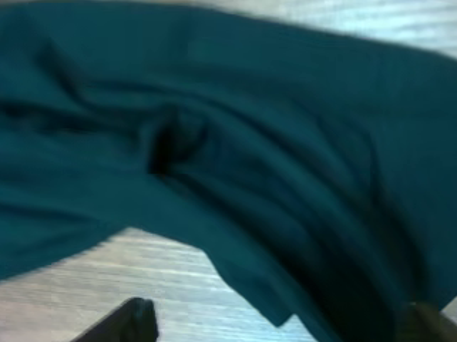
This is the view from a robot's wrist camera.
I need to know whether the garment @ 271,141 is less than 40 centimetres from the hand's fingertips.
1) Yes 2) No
1
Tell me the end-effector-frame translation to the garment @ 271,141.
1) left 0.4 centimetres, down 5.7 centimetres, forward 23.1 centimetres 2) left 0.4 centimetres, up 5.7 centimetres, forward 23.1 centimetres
1
